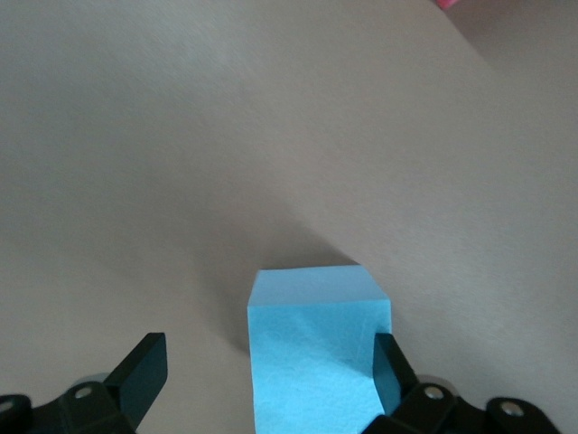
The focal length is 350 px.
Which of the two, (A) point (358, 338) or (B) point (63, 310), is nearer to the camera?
(A) point (358, 338)

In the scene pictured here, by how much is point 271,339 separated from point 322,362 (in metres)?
0.02

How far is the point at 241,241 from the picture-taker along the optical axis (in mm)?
200

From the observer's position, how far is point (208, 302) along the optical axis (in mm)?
204

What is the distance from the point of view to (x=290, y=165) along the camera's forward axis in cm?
19.4

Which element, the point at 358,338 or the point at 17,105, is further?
the point at 17,105

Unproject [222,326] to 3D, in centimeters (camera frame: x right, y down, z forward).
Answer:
(-4.1, 6.2, 20.5)

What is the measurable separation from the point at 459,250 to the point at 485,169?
0.05m

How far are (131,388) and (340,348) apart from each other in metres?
0.08

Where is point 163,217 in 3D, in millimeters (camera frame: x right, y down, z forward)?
(-74, -2, 199)

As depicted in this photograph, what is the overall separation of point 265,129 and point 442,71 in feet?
0.33

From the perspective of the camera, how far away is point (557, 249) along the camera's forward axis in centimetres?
19.5

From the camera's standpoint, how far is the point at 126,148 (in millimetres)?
196

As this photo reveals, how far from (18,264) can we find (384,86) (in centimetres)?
23.4

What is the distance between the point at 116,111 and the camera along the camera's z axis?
0.19 m

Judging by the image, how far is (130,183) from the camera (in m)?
0.20

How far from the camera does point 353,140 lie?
192 millimetres

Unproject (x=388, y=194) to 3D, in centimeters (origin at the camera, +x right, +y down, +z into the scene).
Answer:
(5.4, -1.4, 19.5)

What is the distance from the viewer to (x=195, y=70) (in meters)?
0.19

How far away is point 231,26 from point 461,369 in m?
0.23
